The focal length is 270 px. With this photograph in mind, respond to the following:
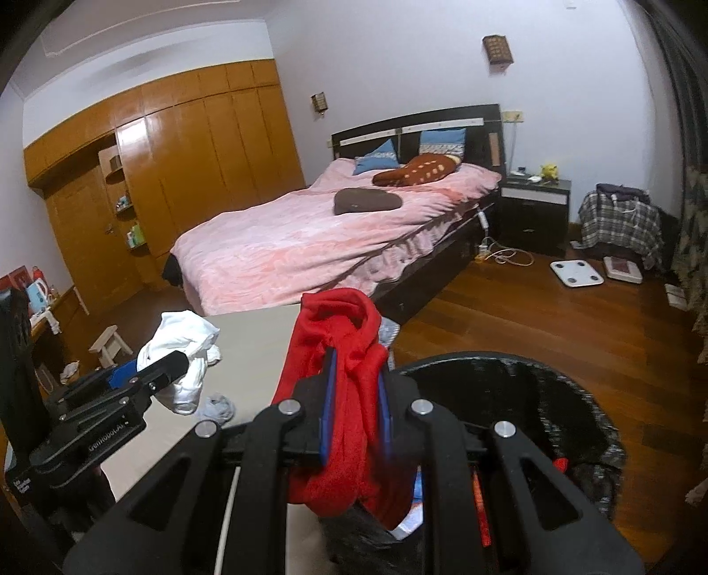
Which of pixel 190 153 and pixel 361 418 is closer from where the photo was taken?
pixel 361 418

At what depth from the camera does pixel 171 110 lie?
6.955 feet

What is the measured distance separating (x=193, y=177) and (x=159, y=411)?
3.154m

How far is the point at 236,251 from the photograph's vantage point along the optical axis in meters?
0.918

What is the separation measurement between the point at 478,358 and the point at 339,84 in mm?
3148

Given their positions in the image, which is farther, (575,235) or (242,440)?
(575,235)

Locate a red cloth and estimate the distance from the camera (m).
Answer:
(349, 376), 0.102 m

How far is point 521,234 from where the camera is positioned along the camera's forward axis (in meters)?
1.565

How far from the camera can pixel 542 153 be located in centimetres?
143.2

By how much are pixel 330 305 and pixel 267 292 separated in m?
0.718

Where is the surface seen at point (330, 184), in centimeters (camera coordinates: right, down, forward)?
(-22.9, -99.6, 240.8)

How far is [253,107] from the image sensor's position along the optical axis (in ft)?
9.240

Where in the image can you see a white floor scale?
[577, 274]

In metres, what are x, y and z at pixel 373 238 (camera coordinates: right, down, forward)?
(0.070, -0.202, 1.039)

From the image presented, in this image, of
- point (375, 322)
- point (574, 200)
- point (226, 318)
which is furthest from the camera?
point (574, 200)

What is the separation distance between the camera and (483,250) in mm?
1634

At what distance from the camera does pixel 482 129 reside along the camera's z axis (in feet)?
5.376

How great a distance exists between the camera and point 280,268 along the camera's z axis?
865mm

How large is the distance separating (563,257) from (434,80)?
172.7 centimetres
